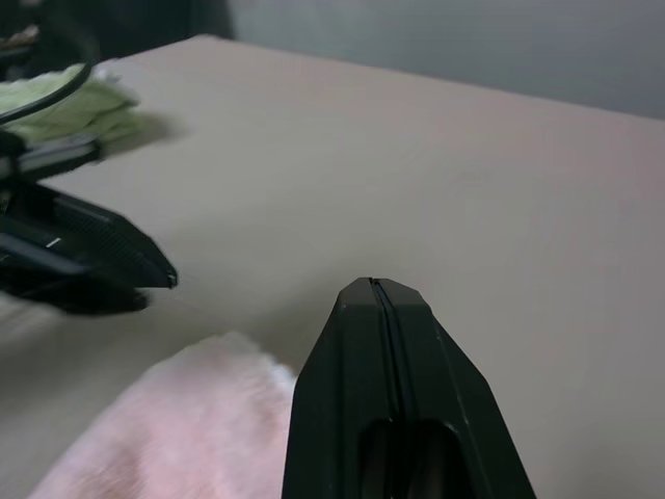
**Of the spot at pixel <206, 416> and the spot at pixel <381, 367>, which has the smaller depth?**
spot at pixel <381, 367>

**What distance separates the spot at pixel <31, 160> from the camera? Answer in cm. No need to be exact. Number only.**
18

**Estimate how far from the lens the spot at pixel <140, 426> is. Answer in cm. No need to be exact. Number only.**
19

